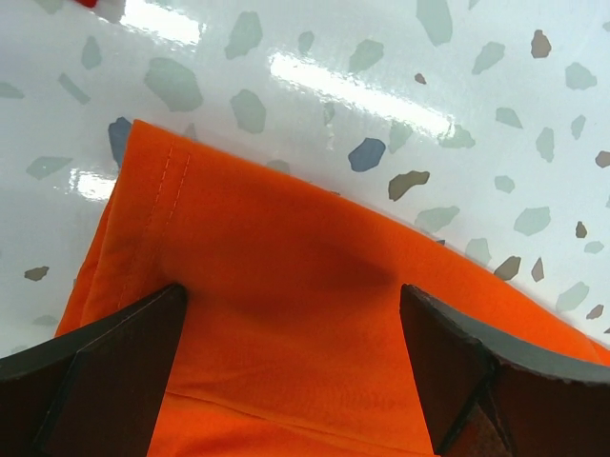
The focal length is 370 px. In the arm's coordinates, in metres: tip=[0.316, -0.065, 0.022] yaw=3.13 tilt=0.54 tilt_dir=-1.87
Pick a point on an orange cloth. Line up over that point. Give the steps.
Orange cloth: pixel (291, 366)
Spot straight below the gripper: (288, 283)
Error right in the picture ~ 0.000 m
Error up in the picture ~ -0.042 m
Picture right, in the arm's axes = (cos(yaw), sin(yaw)) = (cos(3.13), sin(3.13)) = (-1.000, 0.012)
Picture up, in the arm's axes = (-sin(yaw), cos(yaw)) = (-0.012, -1.000)
Move = error right * picture right + error up * picture up = 0.000 * (-1.000, 0.012) + (-0.042) * (-0.012, -1.000) = (0.001, 0.042) m
New position = tip + move = (0.316, -0.065) + (0.001, 0.042) = (0.317, -0.023) m
Distance to move = sqrt(0.001**2 + 0.042**2) = 0.042 m
Already lined up (within 0.02 m)? 0.042 >= 0.02, so no
